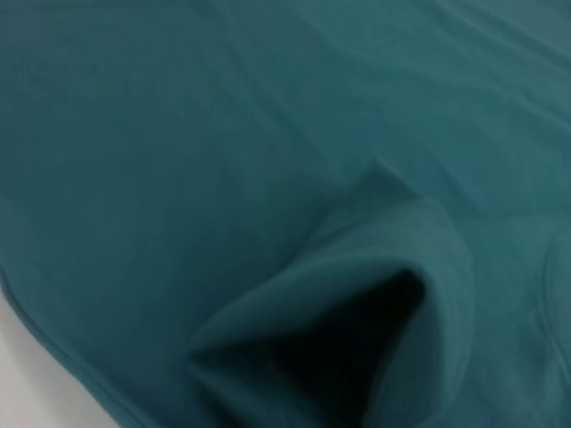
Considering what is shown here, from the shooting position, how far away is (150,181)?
31.3cm

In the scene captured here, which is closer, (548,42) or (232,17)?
(232,17)

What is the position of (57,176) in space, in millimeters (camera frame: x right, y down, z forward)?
(-100, -16, 299)

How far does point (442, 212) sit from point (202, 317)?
147mm

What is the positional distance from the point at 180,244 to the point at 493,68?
27.4cm

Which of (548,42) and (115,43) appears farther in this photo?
(548,42)

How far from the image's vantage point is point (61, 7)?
1.252 ft

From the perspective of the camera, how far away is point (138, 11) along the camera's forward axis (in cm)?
40.0

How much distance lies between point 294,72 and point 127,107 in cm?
10.7

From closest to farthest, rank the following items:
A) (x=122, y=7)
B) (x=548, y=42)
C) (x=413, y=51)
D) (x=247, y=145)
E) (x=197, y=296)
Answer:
(x=197, y=296) → (x=247, y=145) → (x=122, y=7) → (x=413, y=51) → (x=548, y=42)

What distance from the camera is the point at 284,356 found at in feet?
0.876

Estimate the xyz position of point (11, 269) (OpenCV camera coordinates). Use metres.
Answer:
(-0.105, 0.021, 0.260)

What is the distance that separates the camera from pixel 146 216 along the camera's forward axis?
0.979 feet

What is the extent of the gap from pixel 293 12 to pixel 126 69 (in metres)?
0.133

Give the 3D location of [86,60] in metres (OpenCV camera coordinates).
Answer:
(-0.103, -0.080, 0.357)

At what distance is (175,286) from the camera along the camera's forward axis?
0.915 feet

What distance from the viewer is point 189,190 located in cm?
31.7

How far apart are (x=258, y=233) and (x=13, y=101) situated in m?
0.131

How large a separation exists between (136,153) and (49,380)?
12.3 centimetres

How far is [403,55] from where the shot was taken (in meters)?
0.448

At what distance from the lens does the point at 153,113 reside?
344 mm

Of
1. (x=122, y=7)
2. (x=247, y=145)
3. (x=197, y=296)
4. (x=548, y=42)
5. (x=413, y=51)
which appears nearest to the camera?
(x=197, y=296)

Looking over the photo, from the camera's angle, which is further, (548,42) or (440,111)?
(548,42)
